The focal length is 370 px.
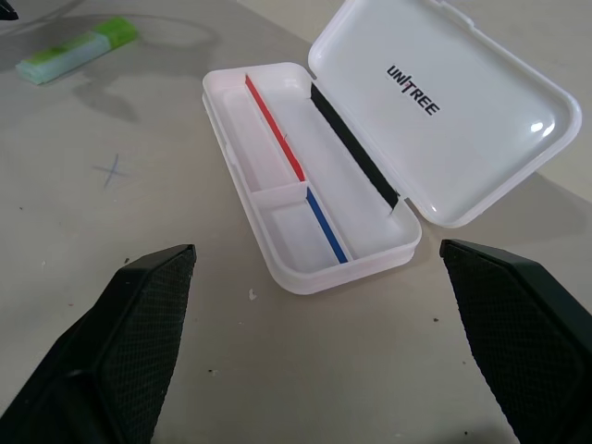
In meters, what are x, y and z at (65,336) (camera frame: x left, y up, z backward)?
(0.038, -0.019, -0.061)

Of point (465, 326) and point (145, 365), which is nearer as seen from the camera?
point (145, 365)

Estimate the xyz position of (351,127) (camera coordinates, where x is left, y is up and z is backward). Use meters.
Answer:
(-0.042, 0.066, -0.258)

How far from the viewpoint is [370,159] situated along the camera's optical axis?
0.242 meters

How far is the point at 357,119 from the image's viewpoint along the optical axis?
0.263m

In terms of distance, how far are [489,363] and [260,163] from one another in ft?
0.650

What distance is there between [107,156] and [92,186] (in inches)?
1.15

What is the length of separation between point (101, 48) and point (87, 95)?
68 mm

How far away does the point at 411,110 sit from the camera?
0.232 metres

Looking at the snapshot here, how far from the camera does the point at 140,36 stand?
0.366 m

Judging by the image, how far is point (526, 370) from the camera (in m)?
0.067

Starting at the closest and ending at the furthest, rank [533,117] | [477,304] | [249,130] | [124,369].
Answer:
1. [124,369]
2. [477,304]
3. [533,117]
4. [249,130]

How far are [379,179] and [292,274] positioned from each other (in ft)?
0.309

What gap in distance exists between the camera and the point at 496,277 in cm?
7.7

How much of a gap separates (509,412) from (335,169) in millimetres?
192

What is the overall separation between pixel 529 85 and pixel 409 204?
8.9cm

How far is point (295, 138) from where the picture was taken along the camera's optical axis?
0.878 ft

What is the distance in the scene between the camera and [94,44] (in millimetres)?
333

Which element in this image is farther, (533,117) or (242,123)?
(242,123)

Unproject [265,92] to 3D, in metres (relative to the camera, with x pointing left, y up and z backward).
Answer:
(0.022, 0.107, -0.301)

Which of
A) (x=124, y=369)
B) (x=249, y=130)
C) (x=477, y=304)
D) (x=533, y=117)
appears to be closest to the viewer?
(x=124, y=369)

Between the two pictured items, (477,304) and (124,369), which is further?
(477,304)

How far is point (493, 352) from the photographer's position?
77mm
